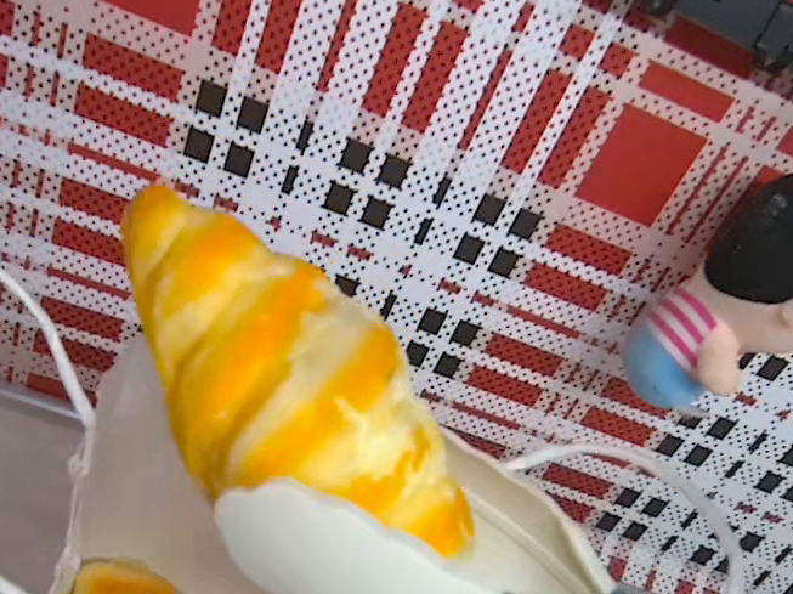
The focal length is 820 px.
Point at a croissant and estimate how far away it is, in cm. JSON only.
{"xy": [290, 401], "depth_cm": 17.1}
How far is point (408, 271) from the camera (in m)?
0.657
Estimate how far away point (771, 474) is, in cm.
76.8
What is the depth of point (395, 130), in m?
0.588
